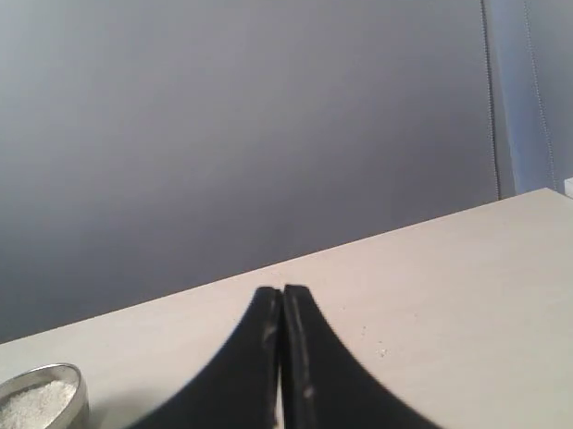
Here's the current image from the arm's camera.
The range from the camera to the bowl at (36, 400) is 19.1 in.
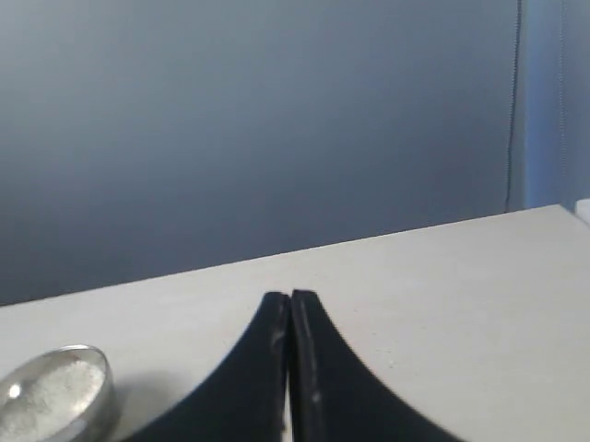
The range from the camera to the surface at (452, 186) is 40.0 in.
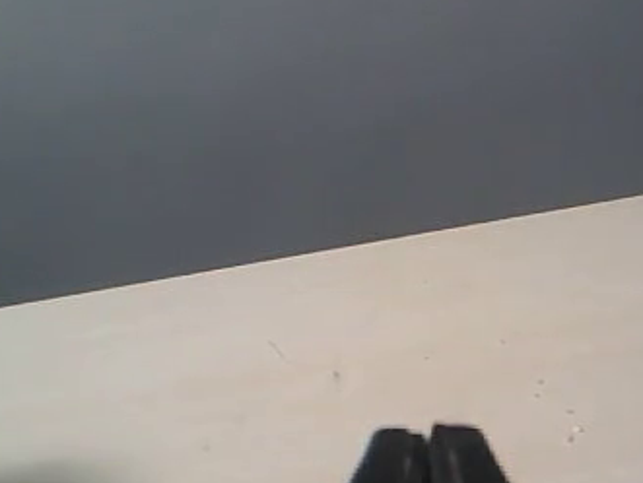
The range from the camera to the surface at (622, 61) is 36.7 in.
